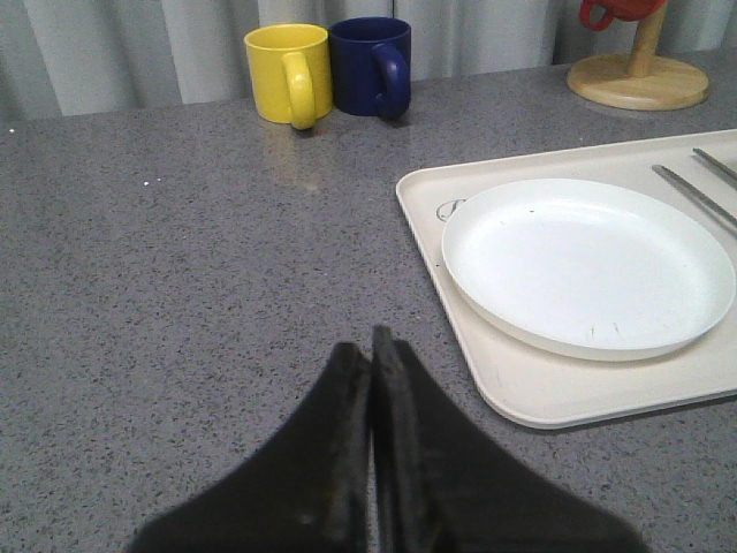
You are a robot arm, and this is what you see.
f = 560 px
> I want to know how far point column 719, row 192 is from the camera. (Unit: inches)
The depth is 18.7 inches.
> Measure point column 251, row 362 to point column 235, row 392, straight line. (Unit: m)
Roughly 0.023 meters.
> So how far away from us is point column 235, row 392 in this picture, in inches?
12.9 inches from the camera.
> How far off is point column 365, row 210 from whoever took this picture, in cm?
The depth is 47.9 centimeters.
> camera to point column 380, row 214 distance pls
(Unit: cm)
Close to 47.2 centimeters.
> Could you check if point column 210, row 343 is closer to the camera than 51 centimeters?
yes
